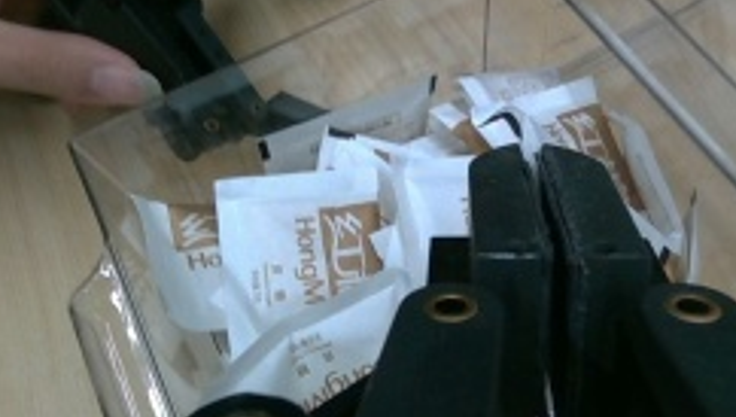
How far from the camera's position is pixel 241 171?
0.25 m

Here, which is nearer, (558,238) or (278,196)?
(558,238)

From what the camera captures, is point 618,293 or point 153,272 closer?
point 618,293

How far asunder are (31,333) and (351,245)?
145 mm

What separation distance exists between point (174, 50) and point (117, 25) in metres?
0.02

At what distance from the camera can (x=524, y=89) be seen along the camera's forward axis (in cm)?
24.0

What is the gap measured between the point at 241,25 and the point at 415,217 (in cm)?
17.6

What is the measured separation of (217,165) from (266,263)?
0.183ft

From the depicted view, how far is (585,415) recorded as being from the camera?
7.8 cm

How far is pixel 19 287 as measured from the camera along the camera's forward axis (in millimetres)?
287

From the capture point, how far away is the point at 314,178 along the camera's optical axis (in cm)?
21.4

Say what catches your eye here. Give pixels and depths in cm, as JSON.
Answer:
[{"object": "sachets", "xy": [287, 241], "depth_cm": 20.5}]

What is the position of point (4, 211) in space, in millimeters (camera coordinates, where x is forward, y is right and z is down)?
(303, -149, 0)

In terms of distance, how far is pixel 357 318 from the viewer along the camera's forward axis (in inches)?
7.19

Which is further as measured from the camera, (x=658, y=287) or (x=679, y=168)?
(x=679, y=168)

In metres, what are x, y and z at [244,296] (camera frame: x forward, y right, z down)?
(0.200, -0.034, 0.025)

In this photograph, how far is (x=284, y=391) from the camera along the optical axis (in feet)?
0.59

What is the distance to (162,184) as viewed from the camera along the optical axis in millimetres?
231
